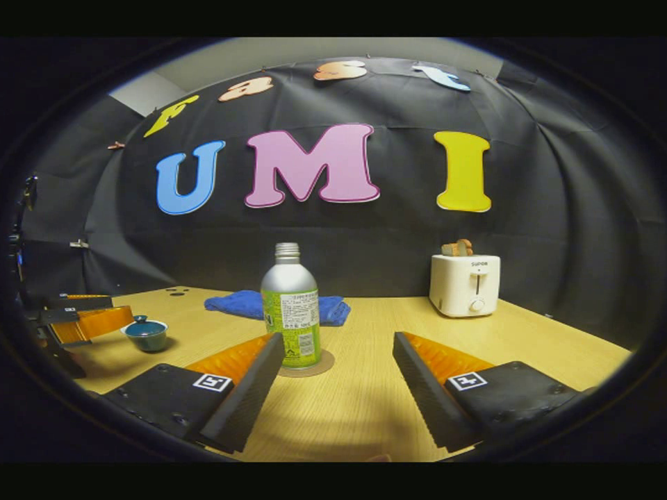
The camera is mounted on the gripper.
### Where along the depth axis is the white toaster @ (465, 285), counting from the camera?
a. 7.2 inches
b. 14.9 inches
b

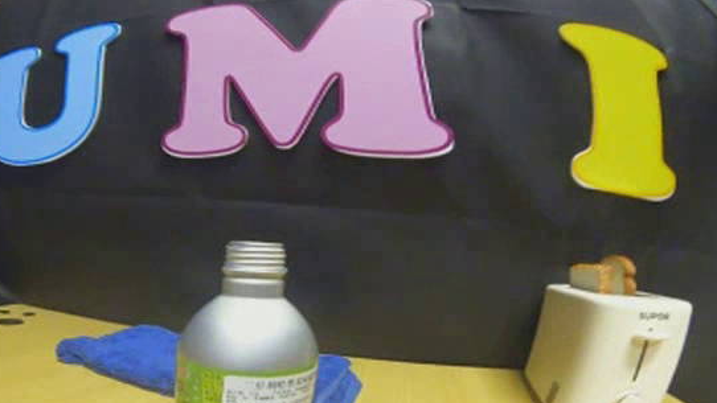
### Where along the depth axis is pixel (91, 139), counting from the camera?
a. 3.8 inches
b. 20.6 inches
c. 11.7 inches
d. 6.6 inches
b

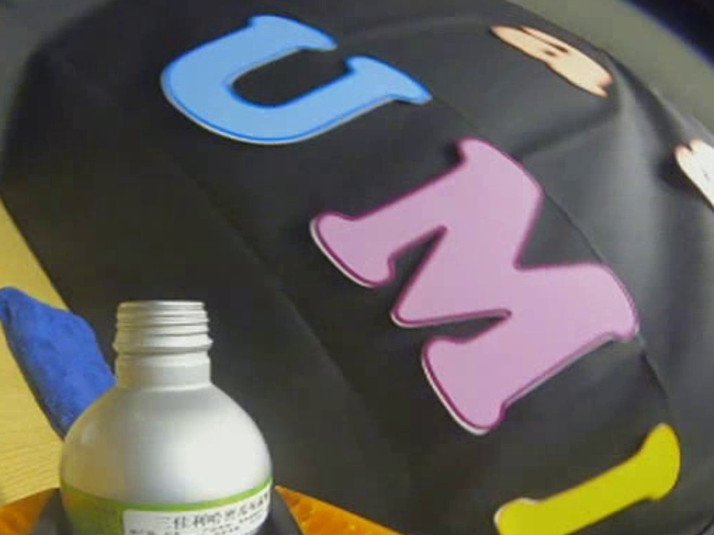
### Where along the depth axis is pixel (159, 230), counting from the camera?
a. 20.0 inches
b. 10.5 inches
a

